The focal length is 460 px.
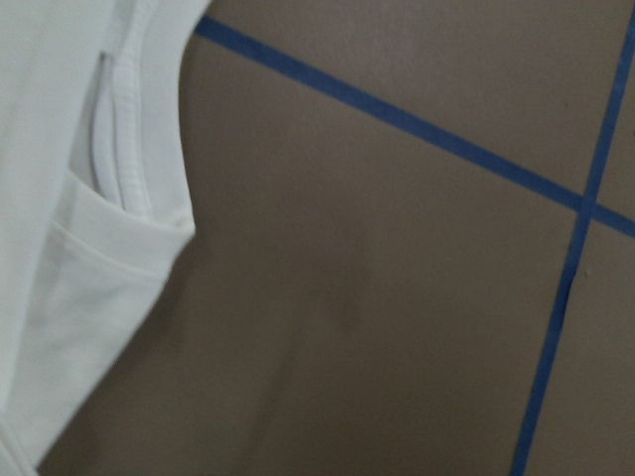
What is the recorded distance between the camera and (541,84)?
0.874 ft

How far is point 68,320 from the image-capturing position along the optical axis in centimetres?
18.4

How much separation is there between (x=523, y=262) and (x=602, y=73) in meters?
0.130

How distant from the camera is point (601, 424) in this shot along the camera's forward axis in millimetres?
276

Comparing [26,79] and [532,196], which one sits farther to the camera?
[532,196]

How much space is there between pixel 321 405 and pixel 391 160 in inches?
5.03

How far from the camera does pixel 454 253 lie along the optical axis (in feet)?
0.812

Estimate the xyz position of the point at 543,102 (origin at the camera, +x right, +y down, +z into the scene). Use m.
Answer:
(0.130, -0.078, 0.266)

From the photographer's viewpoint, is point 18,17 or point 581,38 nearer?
point 18,17

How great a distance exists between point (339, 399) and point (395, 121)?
0.144 m

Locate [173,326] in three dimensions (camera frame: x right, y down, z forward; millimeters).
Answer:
(-65, 40, 204)

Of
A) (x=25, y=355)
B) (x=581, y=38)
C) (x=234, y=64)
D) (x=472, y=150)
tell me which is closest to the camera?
(x=25, y=355)

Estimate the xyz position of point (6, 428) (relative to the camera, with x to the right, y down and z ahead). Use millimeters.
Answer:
(-122, 75, 179)

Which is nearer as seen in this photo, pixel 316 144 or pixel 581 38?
pixel 316 144

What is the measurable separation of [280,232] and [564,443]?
0.685 feet

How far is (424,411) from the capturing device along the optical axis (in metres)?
0.241

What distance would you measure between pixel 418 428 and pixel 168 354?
133mm

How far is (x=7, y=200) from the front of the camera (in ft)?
0.587

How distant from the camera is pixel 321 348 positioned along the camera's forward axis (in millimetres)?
225

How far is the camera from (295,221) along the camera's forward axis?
22.2 centimetres

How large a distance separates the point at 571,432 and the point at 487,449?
58 mm

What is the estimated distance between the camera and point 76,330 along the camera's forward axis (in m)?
0.186

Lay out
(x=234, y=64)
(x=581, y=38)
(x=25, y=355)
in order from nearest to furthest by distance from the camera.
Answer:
(x=25, y=355) < (x=234, y=64) < (x=581, y=38)
